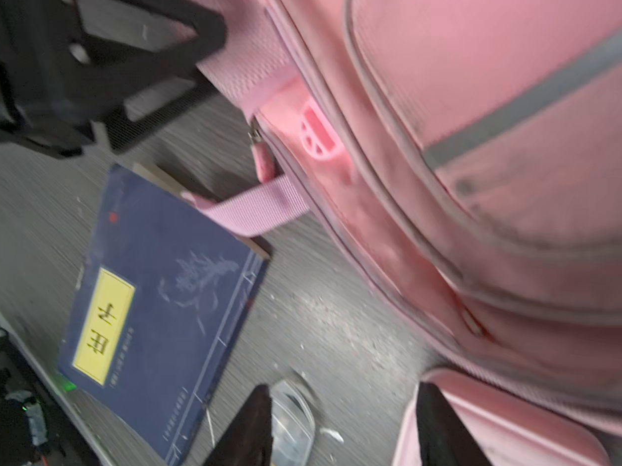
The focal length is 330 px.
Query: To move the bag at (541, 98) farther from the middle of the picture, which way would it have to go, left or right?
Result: right
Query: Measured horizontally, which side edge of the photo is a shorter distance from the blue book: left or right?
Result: left
